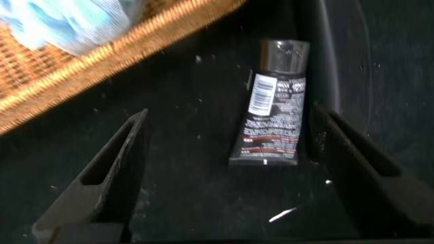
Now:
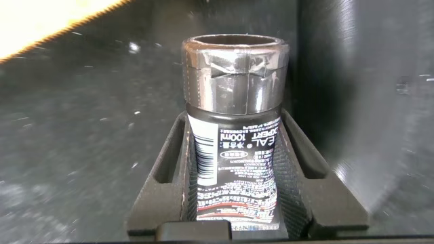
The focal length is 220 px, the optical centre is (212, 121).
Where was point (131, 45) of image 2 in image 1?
[197, 57]
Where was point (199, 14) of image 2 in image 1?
[238, 36]
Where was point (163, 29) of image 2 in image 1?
[216, 46]
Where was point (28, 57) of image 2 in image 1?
[131, 69]
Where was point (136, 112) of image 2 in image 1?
[200, 100]
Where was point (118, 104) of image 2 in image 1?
[188, 96]
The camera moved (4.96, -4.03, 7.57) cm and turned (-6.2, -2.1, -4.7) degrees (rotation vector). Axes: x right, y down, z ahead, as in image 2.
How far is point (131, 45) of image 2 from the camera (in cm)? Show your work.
Same point in image 1: (197, 57)
Lens distortion: small
Corrected for the turn = (197, 57) rotated by (6.2, 2.1, 4.7) degrees = (211, 30)
Disparity in x = 211 - 131 = 80 px
Pixels from centre = 211 - 212 = -1 px
Depth = (focal length * move right - pixels from centre * move ahead) / disparity = (220 * 4.96 - (-1) * 7.57) / 80 = (1091.2 - (-7.57)) / 80 = 1098.77 / 80 = 13.7 cm
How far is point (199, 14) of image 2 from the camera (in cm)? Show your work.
Same point in image 1: (238, 36)
Lens distortion: small
Corrected for the turn = (238, 36) rotated by (6.2, 2.1, 4.7) degrees = (256, 10)
Disparity in x = 256 - 199 = 57 px
Pixels from centre = 256 - 212 = 44 px
Depth = (focal length * move right - pixels from centre * move ahead) / disparity = (220 * 4.96 - 44 * 7.57) / 57 = (1091.2 - 333.08) / 57 = 758.12 / 57 = 13.3 cm
